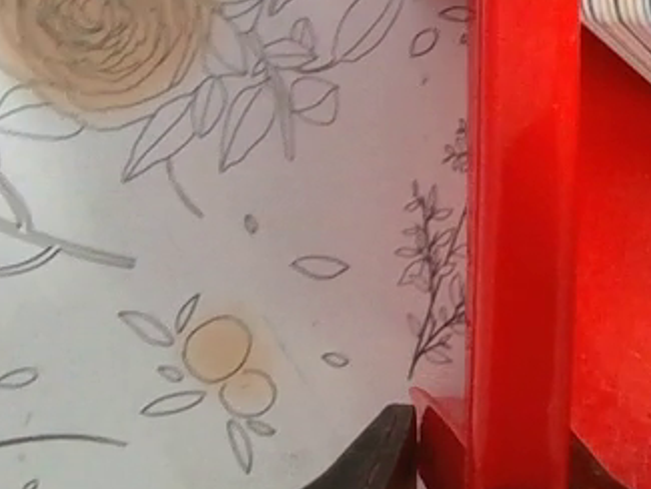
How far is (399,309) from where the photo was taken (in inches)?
6.51

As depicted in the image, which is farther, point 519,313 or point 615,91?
point 615,91

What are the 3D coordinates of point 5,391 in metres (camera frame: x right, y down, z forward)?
(-0.056, 0.027, 0.165)

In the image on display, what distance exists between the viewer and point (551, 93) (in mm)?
96

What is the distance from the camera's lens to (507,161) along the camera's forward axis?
0.319 feet

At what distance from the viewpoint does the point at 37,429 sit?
0.164 meters

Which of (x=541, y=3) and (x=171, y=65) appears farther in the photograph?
(x=171, y=65)

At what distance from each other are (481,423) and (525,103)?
0.122 feet

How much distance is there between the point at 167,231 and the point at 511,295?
0.085 metres

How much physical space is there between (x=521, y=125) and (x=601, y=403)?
3.39 inches

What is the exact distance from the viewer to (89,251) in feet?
0.546

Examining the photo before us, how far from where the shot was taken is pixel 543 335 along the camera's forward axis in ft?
0.319

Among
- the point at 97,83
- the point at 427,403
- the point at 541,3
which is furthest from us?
the point at 97,83

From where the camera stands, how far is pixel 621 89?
0.164 m

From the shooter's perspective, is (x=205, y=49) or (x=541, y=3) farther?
(x=205, y=49)

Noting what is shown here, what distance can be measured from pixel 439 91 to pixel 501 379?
0.084 m

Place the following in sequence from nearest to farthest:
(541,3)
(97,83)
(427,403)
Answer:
1. (541,3)
2. (427,403)
3. (97,83)

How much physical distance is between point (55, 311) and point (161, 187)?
0.029m

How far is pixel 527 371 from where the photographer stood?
9.7 cm

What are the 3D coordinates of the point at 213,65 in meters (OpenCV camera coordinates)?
(-0.020, -0.033, 0.169)

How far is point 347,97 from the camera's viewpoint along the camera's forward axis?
0.168m

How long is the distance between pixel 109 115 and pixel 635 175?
9.9cm

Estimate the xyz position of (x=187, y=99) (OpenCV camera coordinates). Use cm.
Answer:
(-2.4, -2.6, 16.8)
